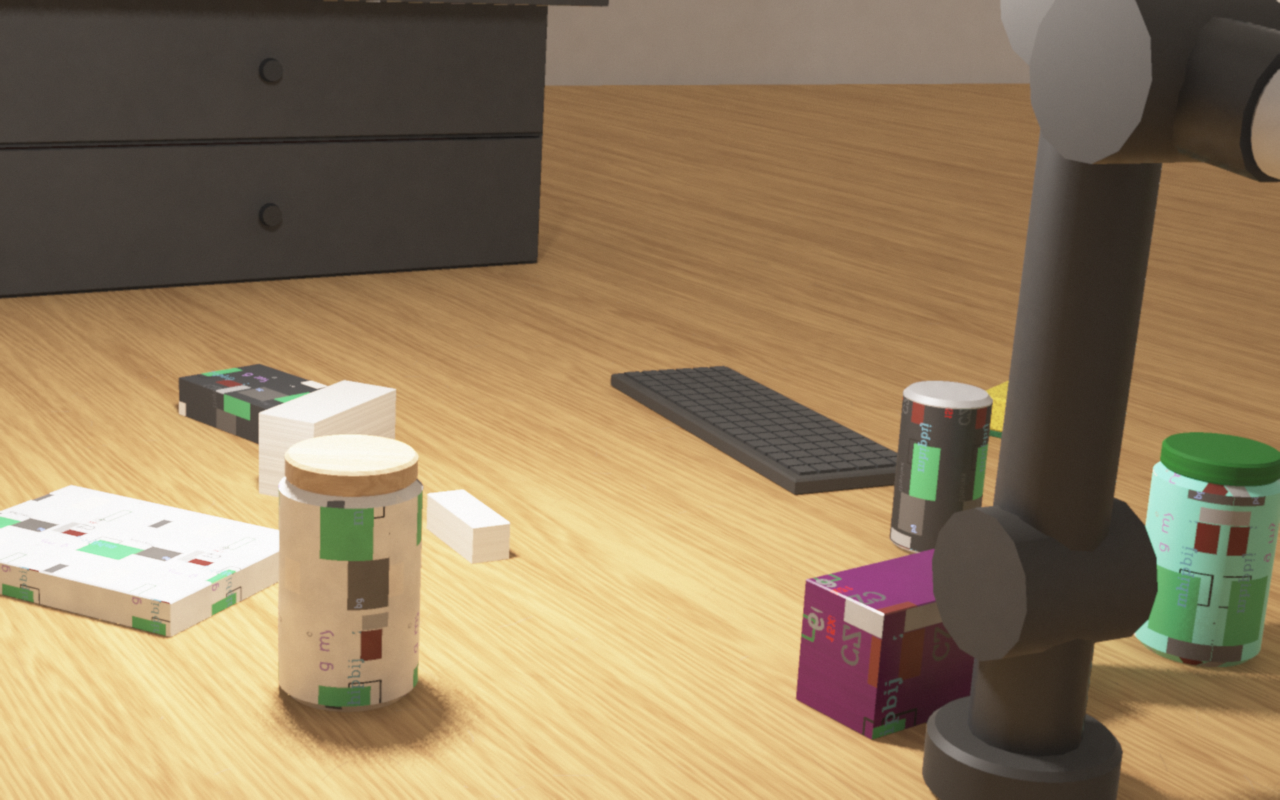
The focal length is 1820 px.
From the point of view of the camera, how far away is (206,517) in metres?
1.283

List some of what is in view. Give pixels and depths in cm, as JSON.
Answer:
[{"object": "keyboard", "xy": [762, 429], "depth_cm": 161.0}, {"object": "box", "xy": [879, 648], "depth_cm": 103.1}]

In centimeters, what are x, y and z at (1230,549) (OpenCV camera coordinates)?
(37.4, 9.5, 115.3)

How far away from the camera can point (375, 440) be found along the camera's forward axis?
106.6cm

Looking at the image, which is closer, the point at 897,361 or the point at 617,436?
the point at 617,436

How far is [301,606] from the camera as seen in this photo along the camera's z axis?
3.372 feet

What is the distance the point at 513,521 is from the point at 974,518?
518mm

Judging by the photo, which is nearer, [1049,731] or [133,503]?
[1049,731]

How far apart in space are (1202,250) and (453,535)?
1816mm

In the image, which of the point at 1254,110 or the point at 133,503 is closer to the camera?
the point at 1254,110

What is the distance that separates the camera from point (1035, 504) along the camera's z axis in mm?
925

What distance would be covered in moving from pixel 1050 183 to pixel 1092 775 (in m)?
0.308

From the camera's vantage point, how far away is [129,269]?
6.823 ft

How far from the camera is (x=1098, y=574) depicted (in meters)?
0.930

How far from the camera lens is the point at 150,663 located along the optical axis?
109.4cm

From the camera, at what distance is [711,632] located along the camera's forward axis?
119.1cm

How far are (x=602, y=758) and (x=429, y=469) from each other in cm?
53.6

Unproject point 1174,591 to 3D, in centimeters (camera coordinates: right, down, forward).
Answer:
(34.4, 12.3, 117.2)
